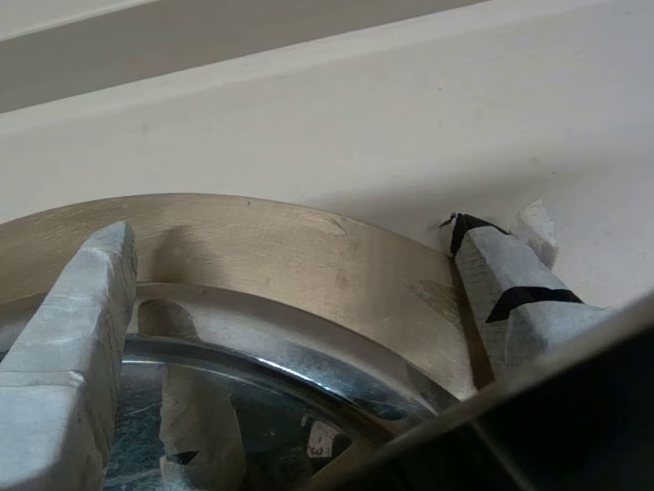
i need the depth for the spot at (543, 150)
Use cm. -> The camera is 13.1 centimetres from the spot at (543, 150).
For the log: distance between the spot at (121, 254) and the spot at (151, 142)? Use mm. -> It's about 51 millimetres.
